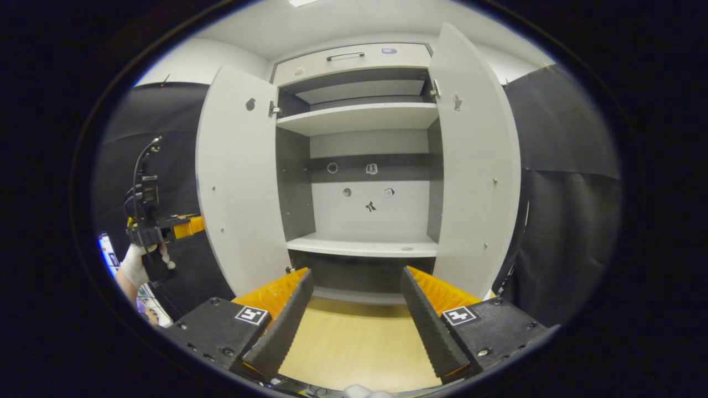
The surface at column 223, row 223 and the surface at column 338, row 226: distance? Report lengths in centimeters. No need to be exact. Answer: 55cm
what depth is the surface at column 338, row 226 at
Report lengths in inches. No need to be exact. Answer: 32in
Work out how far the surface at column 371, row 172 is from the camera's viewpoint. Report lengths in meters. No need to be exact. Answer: 0.73m
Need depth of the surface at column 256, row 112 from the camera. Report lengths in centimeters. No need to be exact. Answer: 37cm
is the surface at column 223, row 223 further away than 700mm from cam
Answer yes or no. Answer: no
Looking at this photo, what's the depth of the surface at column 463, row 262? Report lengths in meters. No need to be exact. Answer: 0.27m
